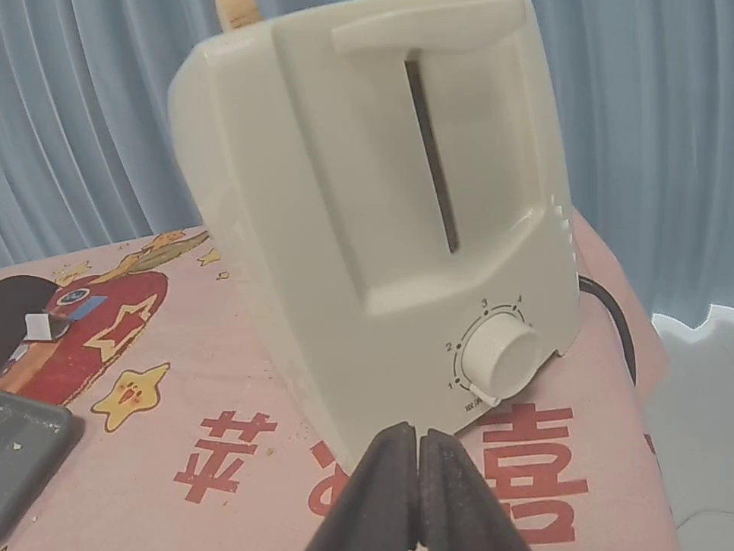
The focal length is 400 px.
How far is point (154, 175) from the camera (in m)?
1.040
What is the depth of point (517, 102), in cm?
12.3
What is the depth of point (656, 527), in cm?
10.0
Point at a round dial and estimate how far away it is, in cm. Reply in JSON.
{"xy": [495, 353], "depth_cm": 12.4}
